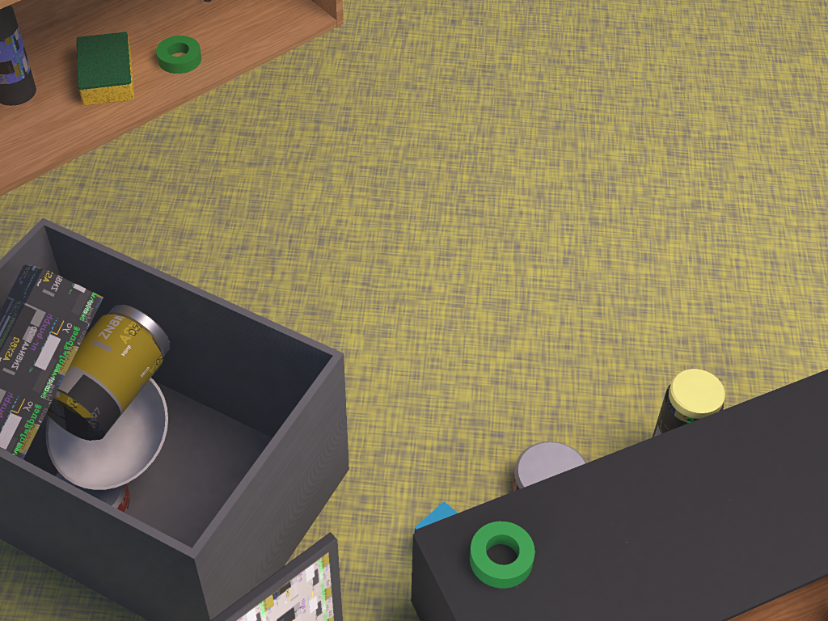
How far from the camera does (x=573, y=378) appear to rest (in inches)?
58.62

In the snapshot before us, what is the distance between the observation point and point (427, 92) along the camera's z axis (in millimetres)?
1811

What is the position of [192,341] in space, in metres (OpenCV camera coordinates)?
(-0.244, 0.034, 1.355)

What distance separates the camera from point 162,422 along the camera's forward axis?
1.341 meters

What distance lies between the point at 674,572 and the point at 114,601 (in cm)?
57.9

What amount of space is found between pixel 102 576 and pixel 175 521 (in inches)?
4.73

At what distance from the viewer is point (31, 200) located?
1661 millimetres

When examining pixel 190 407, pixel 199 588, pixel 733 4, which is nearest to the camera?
pixel 199 588

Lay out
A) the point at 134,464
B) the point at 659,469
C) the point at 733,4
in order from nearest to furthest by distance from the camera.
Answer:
1. the point at 659,469
2. the point at 134,464
3. the point at 733,4

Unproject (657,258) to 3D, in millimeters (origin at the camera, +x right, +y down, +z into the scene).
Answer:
(320, -68, 1613)

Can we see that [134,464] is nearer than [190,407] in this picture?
Yes

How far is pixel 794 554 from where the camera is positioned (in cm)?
118.2

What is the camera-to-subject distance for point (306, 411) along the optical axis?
1.201 metres

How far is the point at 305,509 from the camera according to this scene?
1.314m

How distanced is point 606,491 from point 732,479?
5.12 inches

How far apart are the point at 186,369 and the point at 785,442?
2.172 feet

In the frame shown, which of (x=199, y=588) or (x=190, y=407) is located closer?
(x=199, y=588)

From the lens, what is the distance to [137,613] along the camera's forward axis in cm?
128.4

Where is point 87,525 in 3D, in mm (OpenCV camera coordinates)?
(-309, 204, 1166)

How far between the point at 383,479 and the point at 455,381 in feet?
0.529

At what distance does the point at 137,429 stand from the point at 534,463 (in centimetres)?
44.1

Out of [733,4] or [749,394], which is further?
[733,4]

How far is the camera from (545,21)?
1921 millimetres
